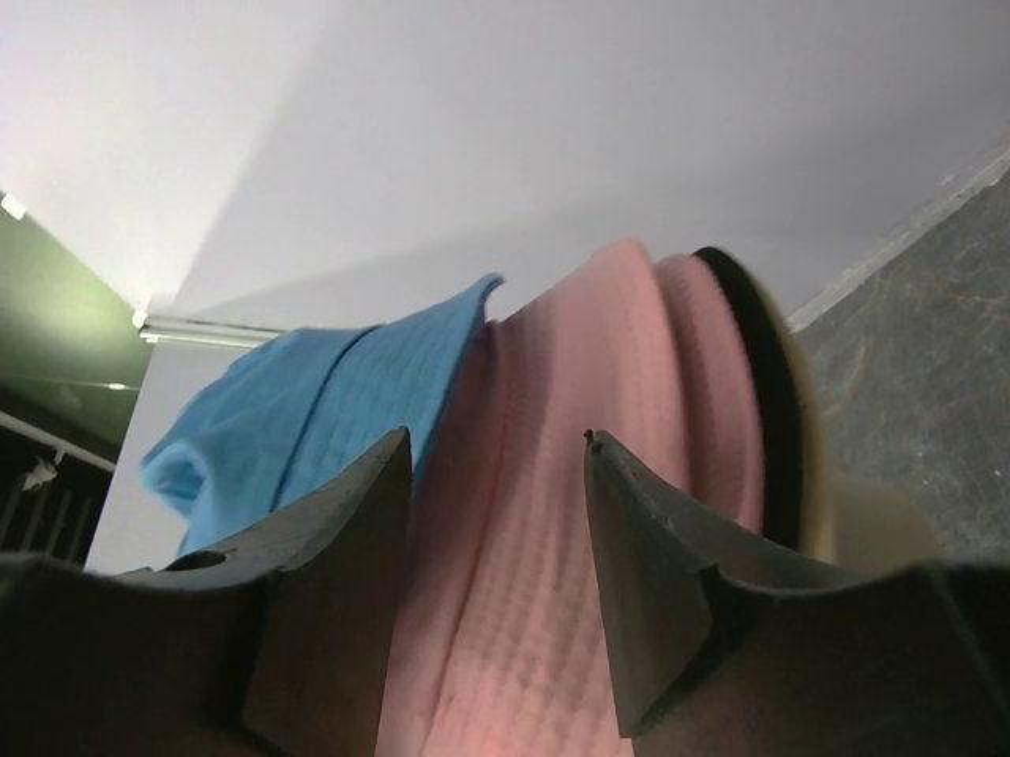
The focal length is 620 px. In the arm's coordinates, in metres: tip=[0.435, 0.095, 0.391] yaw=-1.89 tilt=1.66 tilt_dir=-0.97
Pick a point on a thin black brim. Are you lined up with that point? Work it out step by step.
Thin black brim: pixel (761, 395)
Where the gripper would land if lowered vertically: (789, 489)
Error right in the image ≈ 0.018 m (measured parallel to the ground, though from here the point appears left of the landing spot)
Error up in the image ≈ 0.022 m
Image right, in the arm's axes = (cos(yaw), sin(yaw)) = (cos(-1.89), sin(-1.89)) = (-0.314, -0.949)
Image up, in the arm's axes = (-sin(yaw), cos(yaw)) = (0.949, -0.314)
Move = error right · image right + error up · image up = 0.018 · (-0.314, -0.949) + 0.022 · (0.949, -0.314) = (0.015, -0.024) m
Goal = tip + move = (0.435, 0.095) + (0.015, -0.024) = (0.450, 0.071) m
Length of the move = √(0.015² + (-0.024)²) = 0.028 m
Lined up (within 0.02 m)? 0.028 ≥ 0.02, so no
